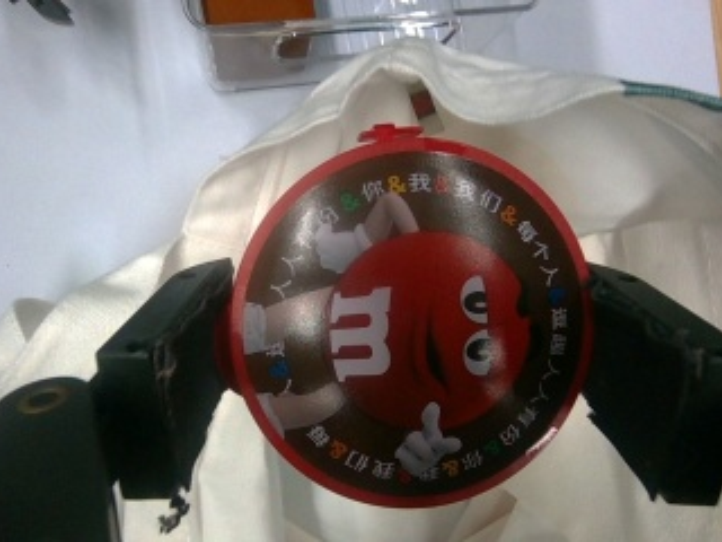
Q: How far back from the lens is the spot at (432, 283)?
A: 3.5 inches
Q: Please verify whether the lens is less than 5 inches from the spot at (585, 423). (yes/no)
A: no
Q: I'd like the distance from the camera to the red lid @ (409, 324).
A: 3.5 inches
